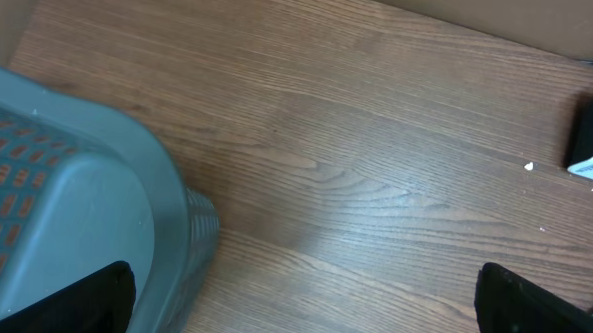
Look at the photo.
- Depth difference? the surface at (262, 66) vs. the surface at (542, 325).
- 15.8 inches more distance.
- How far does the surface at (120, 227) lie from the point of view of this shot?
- The surface at (120, 227) sits about 16.7 inches away.
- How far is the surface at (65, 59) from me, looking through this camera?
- Looks like 18.8 inches.
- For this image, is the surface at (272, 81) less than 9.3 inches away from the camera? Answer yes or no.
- No.
